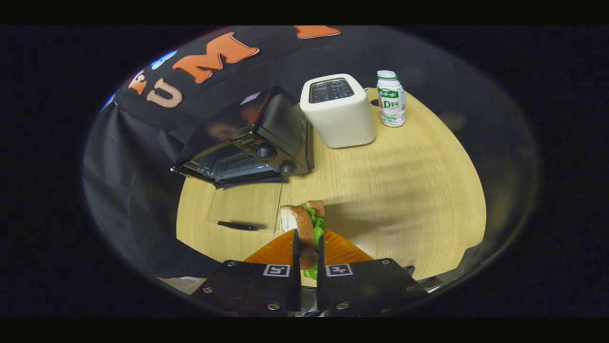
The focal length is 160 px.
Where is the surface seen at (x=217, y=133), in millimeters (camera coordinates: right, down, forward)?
(-197, -110, 281)

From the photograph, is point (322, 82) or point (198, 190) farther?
point (198, 190)

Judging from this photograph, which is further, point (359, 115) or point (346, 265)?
point (359, 115)

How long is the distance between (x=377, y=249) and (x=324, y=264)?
224mm

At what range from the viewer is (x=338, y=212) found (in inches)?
12.14

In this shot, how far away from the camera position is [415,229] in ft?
0.74

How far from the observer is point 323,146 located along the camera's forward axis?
0.39 meters

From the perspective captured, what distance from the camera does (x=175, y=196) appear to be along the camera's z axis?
722 millimetres

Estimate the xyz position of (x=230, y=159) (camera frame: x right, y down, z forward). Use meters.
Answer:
(-0.280, -0.075, 0.499)

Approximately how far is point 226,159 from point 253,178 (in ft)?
0.63

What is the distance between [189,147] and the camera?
34.6cm

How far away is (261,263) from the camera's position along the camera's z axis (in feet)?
0.26

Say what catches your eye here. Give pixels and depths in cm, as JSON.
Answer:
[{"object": "black toaster oven", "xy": [247, 138], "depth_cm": 22.8}, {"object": "white pop-up toaster", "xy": [338, 111], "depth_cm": 25.9}, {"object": "sandwich", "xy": [305, 224], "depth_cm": 13.4}, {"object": "dark handle", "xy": [238, 225], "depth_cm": 35.9}, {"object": "light wood table", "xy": [405, 190], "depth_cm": 26.7}, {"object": "small white bottle", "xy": [391, 99], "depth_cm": 26.8}]

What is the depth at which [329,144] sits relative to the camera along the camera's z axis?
0.36m

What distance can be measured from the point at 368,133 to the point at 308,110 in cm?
14.1

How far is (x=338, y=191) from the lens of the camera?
1.067 ft

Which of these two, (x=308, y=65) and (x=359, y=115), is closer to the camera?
(x=359, y=115)

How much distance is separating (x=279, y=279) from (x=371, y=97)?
0.57m
